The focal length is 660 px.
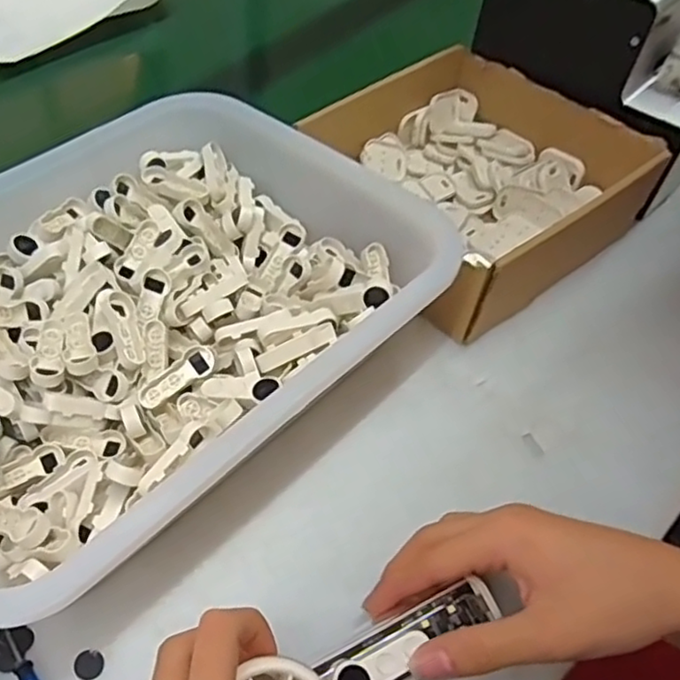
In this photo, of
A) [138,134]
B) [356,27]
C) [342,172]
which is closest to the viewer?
[342,172]

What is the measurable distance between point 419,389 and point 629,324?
168mm

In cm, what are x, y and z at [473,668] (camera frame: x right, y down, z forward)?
(5.7, 14.0, 27.4)

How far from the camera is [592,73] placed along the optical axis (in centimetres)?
54.0

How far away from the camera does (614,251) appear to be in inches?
22.10

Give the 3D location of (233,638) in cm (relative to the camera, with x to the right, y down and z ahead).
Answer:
(-4.1, 11.5, 23.9)

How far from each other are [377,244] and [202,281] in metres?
0.117

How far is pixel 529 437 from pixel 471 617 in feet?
0.481

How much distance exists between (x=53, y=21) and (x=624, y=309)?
0.644 meters

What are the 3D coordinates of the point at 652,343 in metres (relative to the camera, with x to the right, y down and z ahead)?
(0.214, 0.007, 0.500)

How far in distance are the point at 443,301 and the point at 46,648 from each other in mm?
331

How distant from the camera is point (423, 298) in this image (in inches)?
15.89

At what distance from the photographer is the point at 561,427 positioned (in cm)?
43.7

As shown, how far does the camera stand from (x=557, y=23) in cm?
54.2

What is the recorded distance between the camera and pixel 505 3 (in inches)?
22.03

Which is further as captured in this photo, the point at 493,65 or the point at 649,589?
the point at 493,65

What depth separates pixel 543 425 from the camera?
0.437 meters

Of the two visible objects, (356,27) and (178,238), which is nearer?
(178,238)

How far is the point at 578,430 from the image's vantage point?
0.436 metres

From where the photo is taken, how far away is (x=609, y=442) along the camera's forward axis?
0.434 metres

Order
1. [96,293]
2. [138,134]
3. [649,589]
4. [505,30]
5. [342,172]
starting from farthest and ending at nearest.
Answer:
1. [505,30]
2. [138,134]
3. [342,172]
4. [96,293]
5. [649,589]

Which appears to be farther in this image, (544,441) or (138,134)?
(138,134)
